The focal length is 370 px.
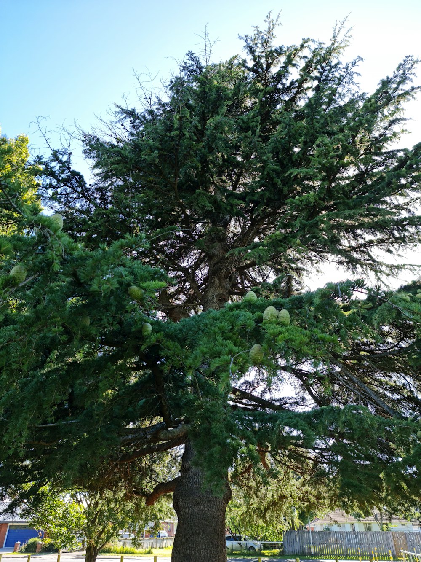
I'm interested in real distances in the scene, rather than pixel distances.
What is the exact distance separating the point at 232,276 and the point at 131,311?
443 centimetres

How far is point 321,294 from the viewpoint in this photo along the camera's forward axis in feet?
11.4

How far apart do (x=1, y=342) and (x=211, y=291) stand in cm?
476

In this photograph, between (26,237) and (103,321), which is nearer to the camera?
(26,237)

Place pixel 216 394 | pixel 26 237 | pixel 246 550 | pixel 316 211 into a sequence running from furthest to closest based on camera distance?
pixel 246 550 → pixel 316 211 → pixel 216 394 → pixel 26 237

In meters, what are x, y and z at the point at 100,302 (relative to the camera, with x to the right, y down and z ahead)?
(-0.90, 0.18, 3.07)

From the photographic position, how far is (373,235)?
695cm

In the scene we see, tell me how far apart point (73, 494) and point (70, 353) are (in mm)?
6920

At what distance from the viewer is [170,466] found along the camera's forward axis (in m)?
9.02

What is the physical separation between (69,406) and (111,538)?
24.6ft

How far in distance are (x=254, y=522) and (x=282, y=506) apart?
803 millimetres

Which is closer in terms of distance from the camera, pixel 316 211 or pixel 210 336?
pixel 210 336

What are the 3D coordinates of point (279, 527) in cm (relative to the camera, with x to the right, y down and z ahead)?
(309, 1099, 1666)

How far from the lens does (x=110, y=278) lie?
2727 mm

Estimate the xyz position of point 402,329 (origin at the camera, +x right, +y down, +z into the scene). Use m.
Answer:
(2.65, 0.66, 5.15)

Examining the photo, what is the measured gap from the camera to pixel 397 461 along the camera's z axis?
3902mm

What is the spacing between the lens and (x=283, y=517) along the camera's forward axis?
30.1ft

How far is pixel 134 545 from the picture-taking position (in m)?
8.71

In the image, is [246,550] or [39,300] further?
[246,550]

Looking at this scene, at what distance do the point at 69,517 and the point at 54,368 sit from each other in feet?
34.3

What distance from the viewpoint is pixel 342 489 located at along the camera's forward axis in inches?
162

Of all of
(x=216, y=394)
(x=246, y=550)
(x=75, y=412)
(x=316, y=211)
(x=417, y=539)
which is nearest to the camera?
(x=216, y=394)

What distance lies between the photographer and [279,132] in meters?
6.46
